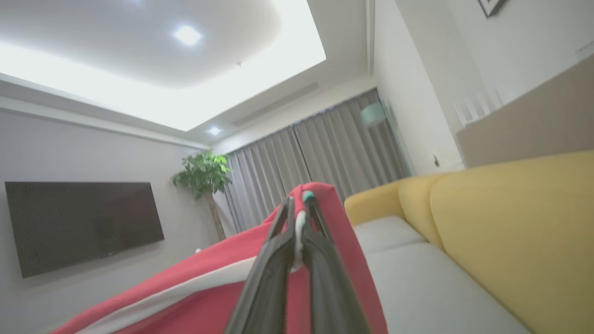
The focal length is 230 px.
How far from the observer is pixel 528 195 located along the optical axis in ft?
1.51

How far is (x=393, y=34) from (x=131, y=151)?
2990 millimetres

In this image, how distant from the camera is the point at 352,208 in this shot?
2621 millimetres

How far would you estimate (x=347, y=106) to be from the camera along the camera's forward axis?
137.58 inches

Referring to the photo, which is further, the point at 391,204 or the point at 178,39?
the point at 391,204

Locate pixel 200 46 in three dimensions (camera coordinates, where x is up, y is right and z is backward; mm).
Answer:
(1327, -924, -2141)

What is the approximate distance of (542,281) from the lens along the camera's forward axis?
44.2 centimetres

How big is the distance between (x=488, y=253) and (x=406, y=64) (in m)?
1.60

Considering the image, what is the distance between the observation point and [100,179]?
224.7cm

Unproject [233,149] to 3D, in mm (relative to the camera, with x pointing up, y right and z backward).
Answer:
(645, -1124, -4002)

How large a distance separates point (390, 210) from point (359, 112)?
1704 millimetres

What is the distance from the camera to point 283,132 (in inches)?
148.70

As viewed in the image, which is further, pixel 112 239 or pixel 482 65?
pixel 112 239

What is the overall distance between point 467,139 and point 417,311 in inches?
42.64

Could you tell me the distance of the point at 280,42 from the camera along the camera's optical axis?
237.3 cm

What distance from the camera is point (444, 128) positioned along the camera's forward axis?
1.48 meters

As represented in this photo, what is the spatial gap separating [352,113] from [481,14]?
2.37 m

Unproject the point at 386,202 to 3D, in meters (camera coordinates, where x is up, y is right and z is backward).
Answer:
(-0.174, 0.962, -2.471)

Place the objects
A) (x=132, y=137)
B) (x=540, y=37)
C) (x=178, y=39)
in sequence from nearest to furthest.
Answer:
1. (x=540, y=37)
2. (x=178, y=39)
3. (x=132, y=137)

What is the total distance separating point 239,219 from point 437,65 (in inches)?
136.76

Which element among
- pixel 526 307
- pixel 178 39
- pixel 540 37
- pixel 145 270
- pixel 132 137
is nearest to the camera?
pixel 526 307

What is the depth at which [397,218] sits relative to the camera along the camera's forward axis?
2.15 m

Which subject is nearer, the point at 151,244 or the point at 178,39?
the point at 178,39
